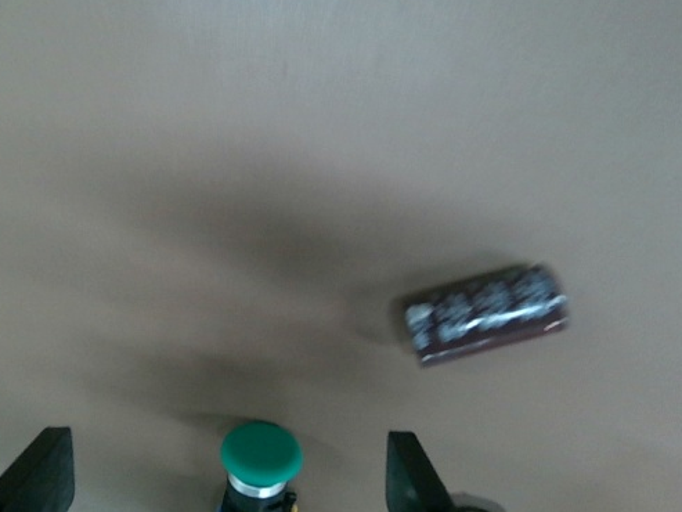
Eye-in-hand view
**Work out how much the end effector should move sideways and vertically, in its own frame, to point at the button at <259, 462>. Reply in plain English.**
In the gripper's own frame, pointing the fingers straight at the button at <259, 462> calls for a shift of 0.7 cm to the right and 4.5 cm down.

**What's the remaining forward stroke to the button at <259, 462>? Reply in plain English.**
In the pointing direction, the distance still to close between the jaws and the button at <259, 462> is 7.2 cm.

